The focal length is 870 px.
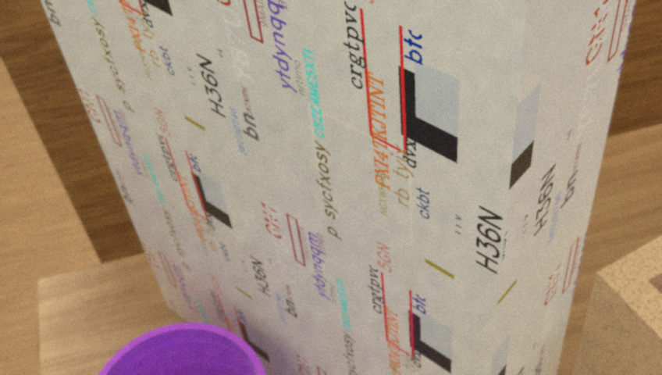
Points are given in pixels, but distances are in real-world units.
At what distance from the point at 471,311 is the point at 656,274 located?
0.10 meters

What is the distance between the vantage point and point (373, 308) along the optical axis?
0.29 metres

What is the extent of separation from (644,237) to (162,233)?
25.5 centimetres

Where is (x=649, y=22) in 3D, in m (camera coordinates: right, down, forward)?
(0.256, -0.133, 0.695)

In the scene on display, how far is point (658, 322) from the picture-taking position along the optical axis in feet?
0.96

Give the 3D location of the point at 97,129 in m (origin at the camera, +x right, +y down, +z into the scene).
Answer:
(-0.097, -0.024, 0.358)

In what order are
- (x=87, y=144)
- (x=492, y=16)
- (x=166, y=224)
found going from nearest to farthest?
(x=492, y=16), (x=166, y=224), (x=87, y=144)

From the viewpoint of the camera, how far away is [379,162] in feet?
0.75

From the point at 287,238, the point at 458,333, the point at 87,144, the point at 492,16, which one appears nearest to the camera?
the point at 492,16

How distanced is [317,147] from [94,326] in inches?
10.23

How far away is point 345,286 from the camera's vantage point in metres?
0.29

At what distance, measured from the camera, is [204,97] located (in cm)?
27.3

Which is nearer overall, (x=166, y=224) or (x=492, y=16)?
(x=492, y=16)

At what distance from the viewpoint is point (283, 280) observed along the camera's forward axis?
0.33 m

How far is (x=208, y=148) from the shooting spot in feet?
0.97

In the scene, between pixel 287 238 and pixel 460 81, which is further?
pixel 287 238

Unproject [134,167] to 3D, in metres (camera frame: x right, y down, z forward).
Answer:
(-0.081, -0.008, 0.357)

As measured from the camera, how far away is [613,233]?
0.47 metres

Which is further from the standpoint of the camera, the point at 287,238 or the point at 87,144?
the point at 87,144

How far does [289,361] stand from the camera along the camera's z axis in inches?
15.04

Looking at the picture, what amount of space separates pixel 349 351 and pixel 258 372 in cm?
4.1

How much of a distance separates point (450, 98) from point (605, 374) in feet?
0.63

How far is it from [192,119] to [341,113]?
81 mm
